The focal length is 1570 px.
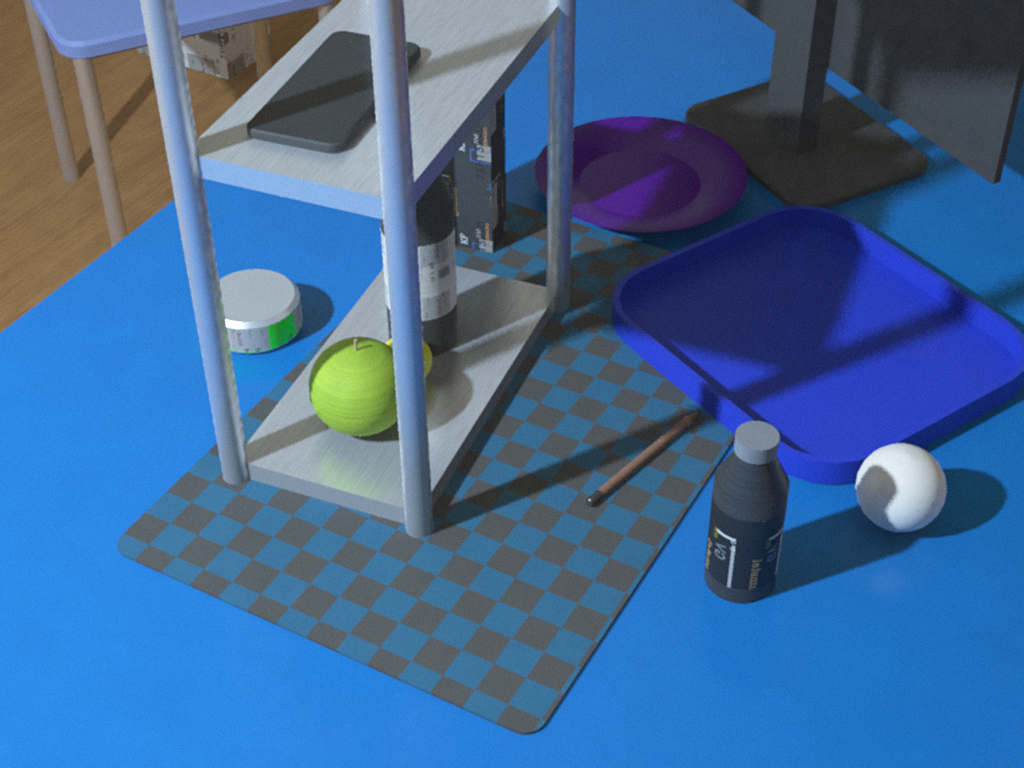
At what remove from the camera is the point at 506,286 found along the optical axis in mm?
1408

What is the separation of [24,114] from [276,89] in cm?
205.5

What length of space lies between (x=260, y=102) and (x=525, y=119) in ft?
1.958

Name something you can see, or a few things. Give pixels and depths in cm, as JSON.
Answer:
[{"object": "phone", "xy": [324, 97], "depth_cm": 109.4}, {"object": "plate", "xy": [649, 174], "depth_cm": 157.0}]

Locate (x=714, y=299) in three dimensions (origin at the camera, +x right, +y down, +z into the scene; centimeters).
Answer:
(18.2, -7.6, 141.4)

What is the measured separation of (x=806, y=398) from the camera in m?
1.310

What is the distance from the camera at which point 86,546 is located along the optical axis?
1.195 metres

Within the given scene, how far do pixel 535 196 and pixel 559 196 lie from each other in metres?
0.229

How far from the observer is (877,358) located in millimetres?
1349

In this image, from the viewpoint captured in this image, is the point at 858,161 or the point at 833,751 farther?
the point at 858,161

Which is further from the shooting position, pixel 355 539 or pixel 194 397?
pixel 194 397

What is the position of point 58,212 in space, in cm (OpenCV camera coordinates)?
(-79.2, -30.0, 274.9)

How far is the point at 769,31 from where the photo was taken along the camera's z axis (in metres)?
1.809

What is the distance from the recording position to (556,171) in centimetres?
131.1

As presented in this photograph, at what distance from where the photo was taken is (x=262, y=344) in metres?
1.360

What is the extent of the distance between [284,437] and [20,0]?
7.992 ft

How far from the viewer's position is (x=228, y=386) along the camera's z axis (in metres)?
1.178
